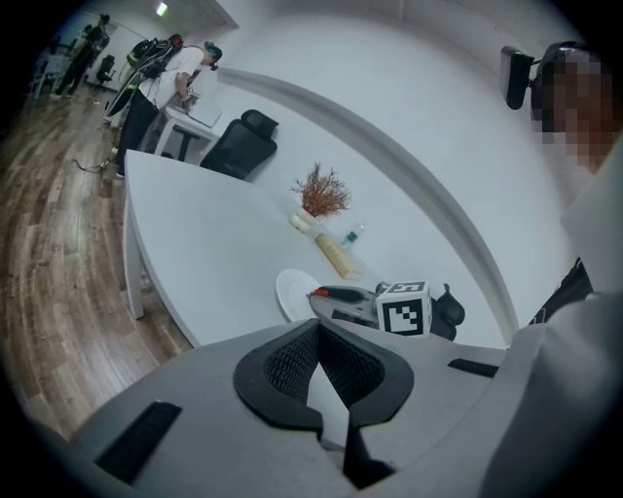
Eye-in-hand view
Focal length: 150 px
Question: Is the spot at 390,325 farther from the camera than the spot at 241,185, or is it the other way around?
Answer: spot at 241,185

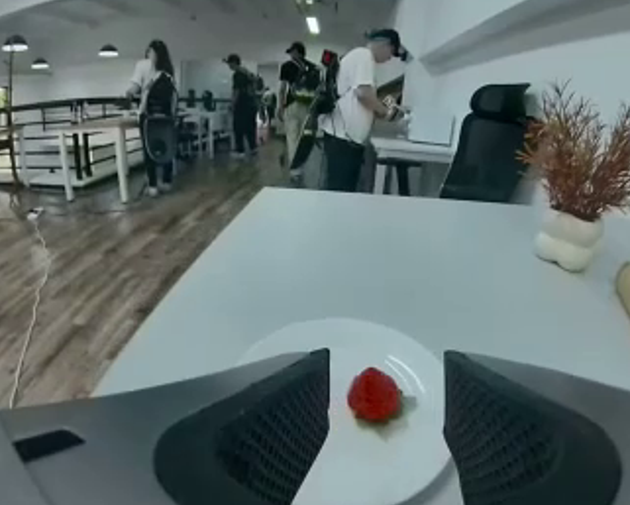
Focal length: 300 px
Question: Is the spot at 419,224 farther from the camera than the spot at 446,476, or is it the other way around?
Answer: spot at 419,224

